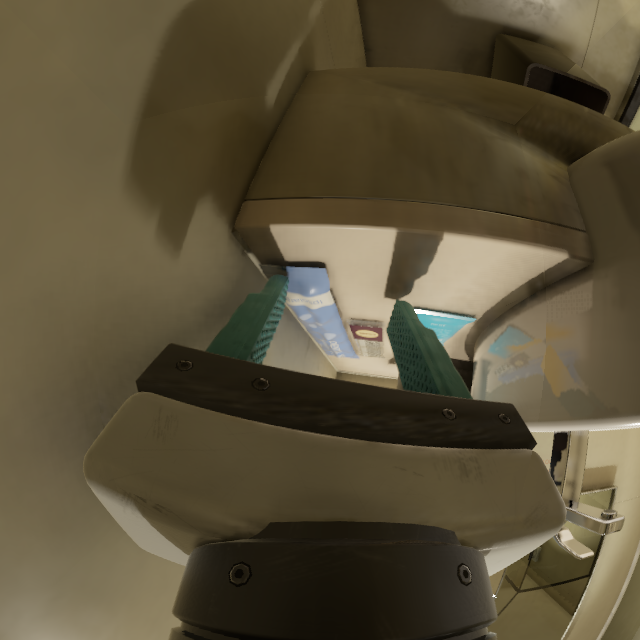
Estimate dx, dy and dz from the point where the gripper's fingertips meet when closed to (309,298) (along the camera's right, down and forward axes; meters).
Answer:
(-0.020, -0.004, 0.007)

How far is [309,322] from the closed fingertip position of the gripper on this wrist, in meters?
0.062

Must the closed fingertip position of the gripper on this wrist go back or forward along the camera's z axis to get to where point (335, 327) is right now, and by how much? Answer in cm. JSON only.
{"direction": "forward", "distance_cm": 6.5}

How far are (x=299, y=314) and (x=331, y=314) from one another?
0.082ft

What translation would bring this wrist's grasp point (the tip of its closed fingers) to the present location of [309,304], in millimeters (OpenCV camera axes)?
(-20, -1, 20)

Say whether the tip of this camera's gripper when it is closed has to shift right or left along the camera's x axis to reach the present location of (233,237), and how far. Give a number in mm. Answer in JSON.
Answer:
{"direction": "left", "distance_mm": 60}

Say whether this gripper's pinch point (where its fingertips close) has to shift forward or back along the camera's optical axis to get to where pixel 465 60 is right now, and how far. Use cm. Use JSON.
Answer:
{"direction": "forward", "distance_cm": 30.1}

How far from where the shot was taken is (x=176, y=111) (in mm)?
87

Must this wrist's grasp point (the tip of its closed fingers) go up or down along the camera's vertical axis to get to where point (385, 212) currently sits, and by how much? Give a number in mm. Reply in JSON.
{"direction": "up", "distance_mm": 42}

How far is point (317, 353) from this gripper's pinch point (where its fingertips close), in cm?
19.4

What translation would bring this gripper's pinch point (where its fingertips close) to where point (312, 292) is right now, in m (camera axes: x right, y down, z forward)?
(-0.017, -0.008, 0.002)

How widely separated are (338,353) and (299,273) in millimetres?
177

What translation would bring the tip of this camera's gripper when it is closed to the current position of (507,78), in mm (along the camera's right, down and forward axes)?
(428, -558, 218)

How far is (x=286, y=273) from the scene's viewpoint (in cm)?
17.9

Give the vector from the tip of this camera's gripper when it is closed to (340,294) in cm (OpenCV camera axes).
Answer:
(0.2, -0.8, 2.1)

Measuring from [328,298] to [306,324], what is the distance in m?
0.065

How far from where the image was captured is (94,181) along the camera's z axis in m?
0.063

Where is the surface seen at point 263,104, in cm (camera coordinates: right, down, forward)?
(-3.7, -14.2, 15.1)

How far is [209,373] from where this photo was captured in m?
0.068

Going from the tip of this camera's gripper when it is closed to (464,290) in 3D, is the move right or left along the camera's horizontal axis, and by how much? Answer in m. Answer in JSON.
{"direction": "right", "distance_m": 0.077}
